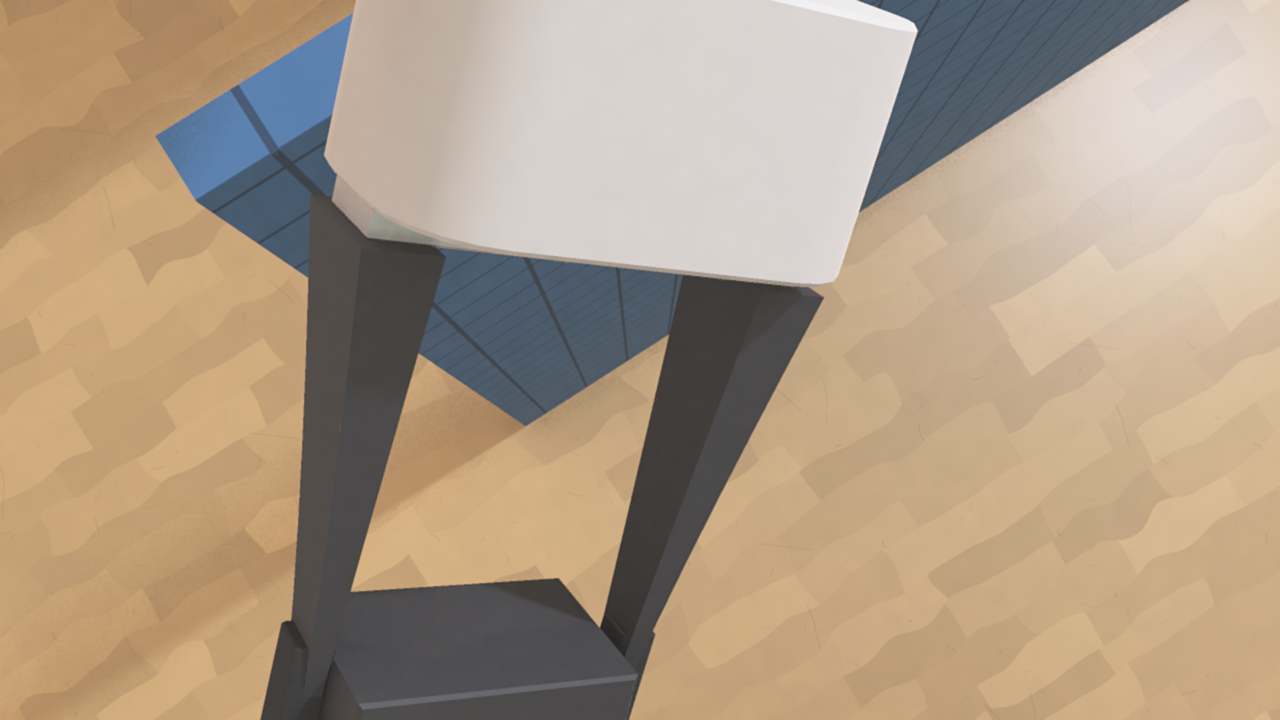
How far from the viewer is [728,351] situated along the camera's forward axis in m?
0.307

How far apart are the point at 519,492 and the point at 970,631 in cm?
44.6

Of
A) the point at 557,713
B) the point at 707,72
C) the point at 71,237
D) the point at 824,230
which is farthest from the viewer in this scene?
the point at 71,237

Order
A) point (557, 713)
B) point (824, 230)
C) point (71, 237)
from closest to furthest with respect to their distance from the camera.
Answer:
point (824, 230), point (557, 713), point (71, 237)

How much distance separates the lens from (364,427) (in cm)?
27.2

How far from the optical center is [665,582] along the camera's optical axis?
0.327m

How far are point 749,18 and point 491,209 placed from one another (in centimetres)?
5.4

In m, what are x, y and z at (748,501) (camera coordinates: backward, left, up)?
(-1.436, -0.103, -0.135)

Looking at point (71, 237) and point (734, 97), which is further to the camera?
point (71, 237)

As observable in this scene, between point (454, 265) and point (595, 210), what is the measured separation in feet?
1.218

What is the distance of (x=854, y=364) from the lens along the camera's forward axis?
1449mm

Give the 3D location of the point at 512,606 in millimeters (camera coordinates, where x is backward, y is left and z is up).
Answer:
(-332, 28, -54)

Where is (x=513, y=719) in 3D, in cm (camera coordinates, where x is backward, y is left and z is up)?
(-30.5, 2.6, -7.3)

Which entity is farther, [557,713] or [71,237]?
[71,237]

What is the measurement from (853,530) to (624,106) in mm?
1219

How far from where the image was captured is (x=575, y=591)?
142.8 centimetres

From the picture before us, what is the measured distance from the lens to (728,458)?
31.7cm

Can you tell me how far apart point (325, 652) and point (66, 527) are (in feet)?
4.081

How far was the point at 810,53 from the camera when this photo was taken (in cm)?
26.2

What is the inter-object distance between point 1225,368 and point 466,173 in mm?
1341

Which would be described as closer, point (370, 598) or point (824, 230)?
point (824, 230)

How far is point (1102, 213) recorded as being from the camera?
1462 mm

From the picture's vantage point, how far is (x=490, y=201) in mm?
245
